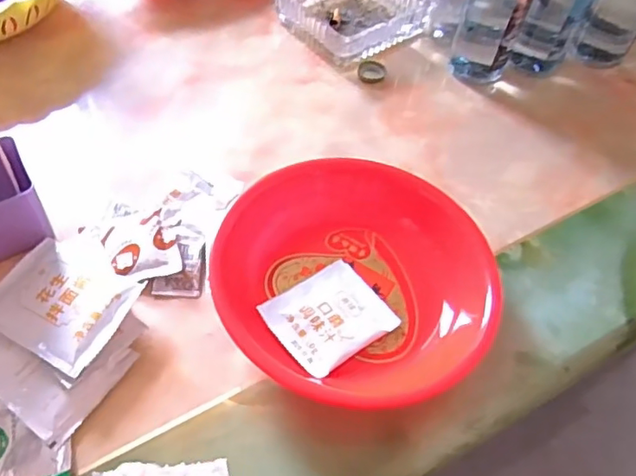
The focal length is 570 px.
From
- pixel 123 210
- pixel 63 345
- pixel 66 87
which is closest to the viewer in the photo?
pixel 63 345

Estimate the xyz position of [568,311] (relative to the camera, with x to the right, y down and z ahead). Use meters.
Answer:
(0.178, 0.053, 0.437)

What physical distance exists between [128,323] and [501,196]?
0.317 meters

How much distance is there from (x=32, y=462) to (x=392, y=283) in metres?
0.268

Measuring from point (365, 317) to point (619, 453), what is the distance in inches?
25.04

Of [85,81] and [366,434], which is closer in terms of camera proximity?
[366,434]

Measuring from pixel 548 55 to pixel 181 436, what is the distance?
0.478 m

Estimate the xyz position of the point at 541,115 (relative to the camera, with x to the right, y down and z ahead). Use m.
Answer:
(0.207, -0.115, 0.571)

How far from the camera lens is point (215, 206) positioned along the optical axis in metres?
0.457

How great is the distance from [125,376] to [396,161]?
0.288 meters

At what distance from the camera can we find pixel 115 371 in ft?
1.210

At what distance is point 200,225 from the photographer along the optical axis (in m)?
0.446

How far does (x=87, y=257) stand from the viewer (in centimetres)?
41.0

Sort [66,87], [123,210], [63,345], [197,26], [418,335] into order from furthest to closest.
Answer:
[197,26] → [66,87] → [123,210] → [418,335] → [63,345]

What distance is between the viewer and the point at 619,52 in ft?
1.969

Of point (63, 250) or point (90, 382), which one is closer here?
point (90, 382)

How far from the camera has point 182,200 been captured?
45.4cm

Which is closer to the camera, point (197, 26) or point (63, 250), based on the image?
point (63, 250)

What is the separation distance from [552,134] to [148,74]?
15.28 inches

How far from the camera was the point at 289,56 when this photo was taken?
59.3cm

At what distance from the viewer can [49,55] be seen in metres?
0.562

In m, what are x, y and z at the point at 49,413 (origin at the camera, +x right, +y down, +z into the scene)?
(-0.169, 0.111, 0.343)

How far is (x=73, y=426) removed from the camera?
0.345m
